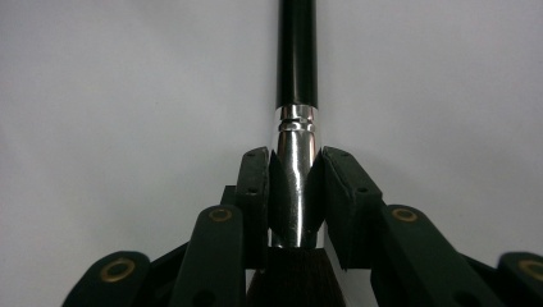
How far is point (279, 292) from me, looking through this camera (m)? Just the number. 0.069
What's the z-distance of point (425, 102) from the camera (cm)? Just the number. 11.6
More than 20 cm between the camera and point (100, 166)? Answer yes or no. no
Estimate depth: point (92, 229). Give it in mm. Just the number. 111
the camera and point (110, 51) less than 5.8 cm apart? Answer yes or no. no
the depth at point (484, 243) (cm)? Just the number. 10.3
